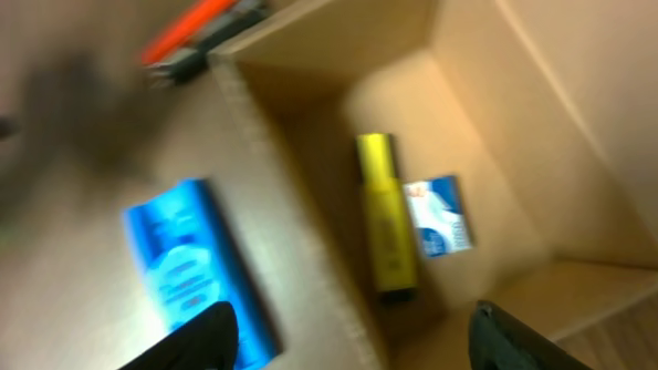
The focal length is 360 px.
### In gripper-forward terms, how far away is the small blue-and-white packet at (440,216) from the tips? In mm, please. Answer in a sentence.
Projected onto the approach axis, the distance from the fingertips to the small blue-and-white packet at (440,216) comes to 140 millimeters.

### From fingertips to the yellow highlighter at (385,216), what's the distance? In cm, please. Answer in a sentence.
The straight-line distance between the gripper tips and the yellow highlighter at (385,216) is 15.1 centimeters.

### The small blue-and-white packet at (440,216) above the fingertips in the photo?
Yes.

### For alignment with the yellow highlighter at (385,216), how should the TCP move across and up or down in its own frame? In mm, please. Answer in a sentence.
The in-plane displacement from the gripper axis to the yellow highlighter at (385,216) amounts to 23 millimeters to the right and 41 millimeters down.

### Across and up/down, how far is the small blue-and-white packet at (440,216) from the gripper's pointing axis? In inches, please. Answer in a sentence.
Aligning the claw with the small blue-and-white packet at (440,216) in gripper coordinates takes 2.3 inches to the right and 1.5 inches down.

